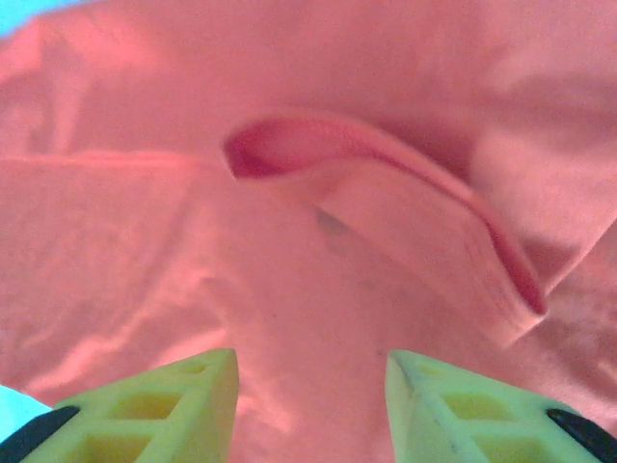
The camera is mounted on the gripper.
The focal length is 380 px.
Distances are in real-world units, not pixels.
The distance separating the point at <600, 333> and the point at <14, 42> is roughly 0.425 metres.
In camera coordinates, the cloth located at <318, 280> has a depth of 0.204 metres.
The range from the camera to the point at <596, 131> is 0.135 metres.
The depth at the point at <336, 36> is 0.175 metres.
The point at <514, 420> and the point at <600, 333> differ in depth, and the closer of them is the point at <514, 420>.
